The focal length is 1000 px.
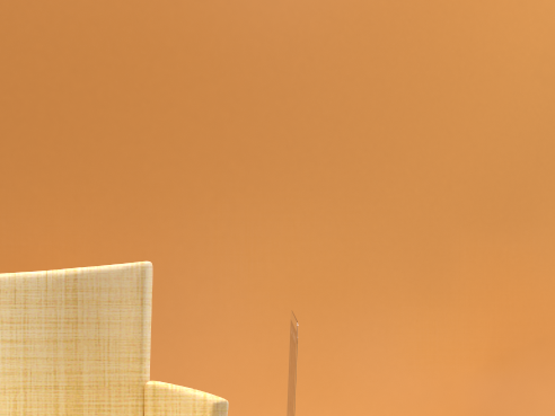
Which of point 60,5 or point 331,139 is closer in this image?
point 60,5

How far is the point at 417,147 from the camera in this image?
3877mm

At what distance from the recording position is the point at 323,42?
3.71 meters

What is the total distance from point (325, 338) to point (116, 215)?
92 centimetres

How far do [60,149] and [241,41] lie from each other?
745 millimetres

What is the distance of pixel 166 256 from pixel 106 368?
0.73 m

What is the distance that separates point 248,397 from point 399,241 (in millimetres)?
838

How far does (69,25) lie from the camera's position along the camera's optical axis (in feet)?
11.1

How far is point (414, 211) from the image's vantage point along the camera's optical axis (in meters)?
3.89

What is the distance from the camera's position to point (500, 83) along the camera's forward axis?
3994 mm

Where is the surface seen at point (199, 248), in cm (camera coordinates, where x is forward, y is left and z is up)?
(358, 28, -15)

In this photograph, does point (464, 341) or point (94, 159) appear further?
point (464, 341)

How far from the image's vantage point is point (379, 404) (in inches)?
152

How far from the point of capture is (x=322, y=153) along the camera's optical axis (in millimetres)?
3733

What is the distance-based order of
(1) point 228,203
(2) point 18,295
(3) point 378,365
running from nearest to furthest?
(2) point 18,295, (1) point 228,203, (3) point 378,365

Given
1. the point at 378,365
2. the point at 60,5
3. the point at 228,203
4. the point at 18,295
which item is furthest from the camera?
the point at 378,365

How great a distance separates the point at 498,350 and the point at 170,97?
1690 millimetres

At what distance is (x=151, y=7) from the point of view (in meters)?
3.48

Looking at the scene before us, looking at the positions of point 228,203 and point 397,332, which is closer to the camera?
point 228,203

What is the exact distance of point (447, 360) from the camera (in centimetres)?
397

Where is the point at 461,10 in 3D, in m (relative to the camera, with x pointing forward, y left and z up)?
(3.91, -0.72, 0.76)

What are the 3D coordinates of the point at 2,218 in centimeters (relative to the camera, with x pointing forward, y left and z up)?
(333, 90, -4)

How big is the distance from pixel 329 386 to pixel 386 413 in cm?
28
